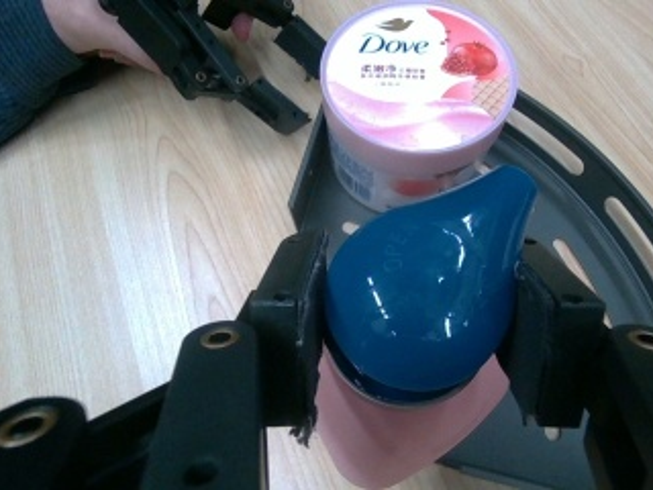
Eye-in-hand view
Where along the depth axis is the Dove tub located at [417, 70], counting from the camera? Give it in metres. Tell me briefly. Looks like 0.212 metres.
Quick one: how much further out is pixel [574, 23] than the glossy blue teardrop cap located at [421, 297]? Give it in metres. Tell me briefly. Around 0.229 metres, I think.
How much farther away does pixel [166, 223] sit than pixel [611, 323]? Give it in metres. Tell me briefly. The gap is 0.047 metres.
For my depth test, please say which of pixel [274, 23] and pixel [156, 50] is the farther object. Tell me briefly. It would be pixel [274, 23].
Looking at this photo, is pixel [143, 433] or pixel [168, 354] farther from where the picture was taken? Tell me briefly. Pixel [168, 354] is more distant.
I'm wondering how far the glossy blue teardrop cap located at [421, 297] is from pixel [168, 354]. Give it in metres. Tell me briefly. 0.195 metres
